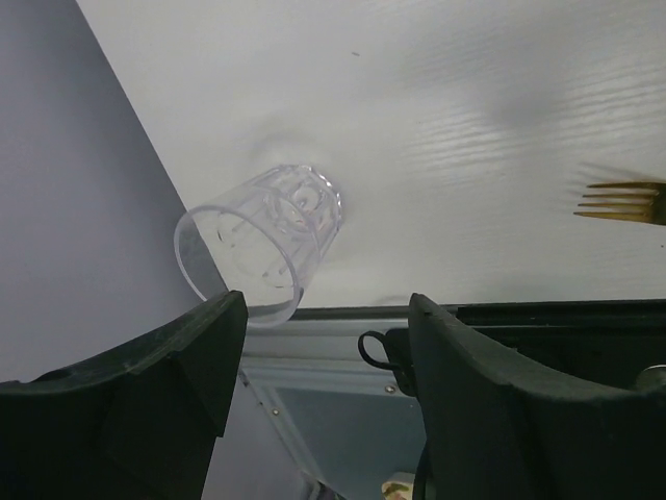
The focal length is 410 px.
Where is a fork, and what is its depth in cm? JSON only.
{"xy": [637, 202], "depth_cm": 21.2}
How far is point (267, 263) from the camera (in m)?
0.352
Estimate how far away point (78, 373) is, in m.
0.072
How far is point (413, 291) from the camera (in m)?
0.306
